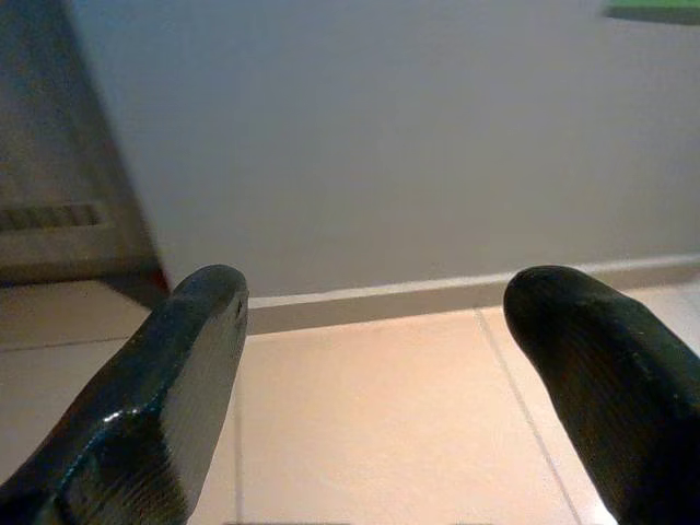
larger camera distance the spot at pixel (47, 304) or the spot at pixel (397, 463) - The spot at pixel (47, 304).
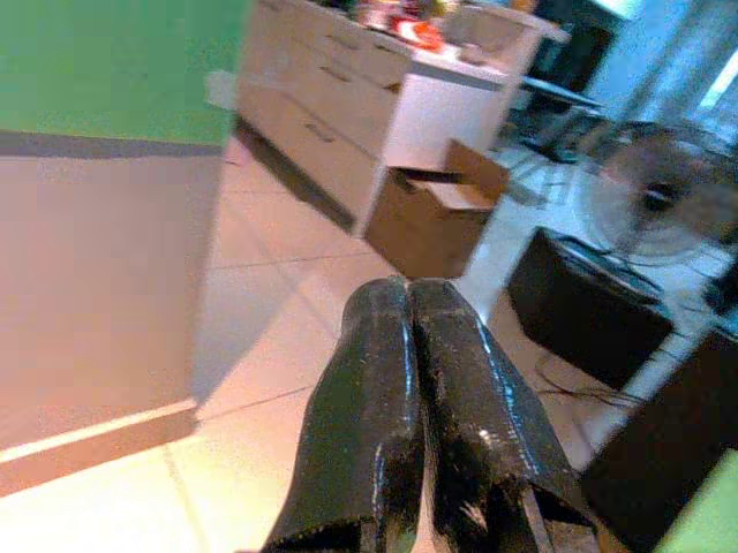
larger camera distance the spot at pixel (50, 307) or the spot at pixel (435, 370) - The spot at pixel (50, 307).
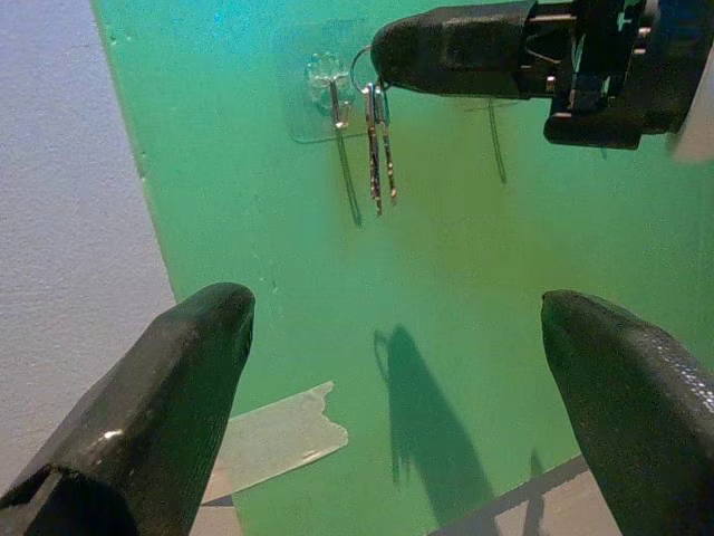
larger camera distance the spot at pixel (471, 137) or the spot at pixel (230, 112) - The spot at pixel (471, 137).
